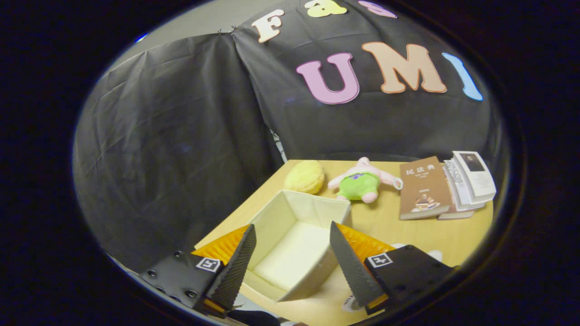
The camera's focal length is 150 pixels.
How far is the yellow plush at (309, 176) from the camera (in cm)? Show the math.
Physical span ~ 14.2 cm
Edges: (288, 172), (324, 179)
Span in the image = sqrt((324 - 288)**2 + (179 - 172)**2) = 37 px
Distance = focal length * physical span / span in the image = 150 * 14.2 / 37 = 57.6 cm
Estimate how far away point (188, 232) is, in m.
0.537
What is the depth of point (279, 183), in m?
0.709
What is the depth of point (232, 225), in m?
0.533
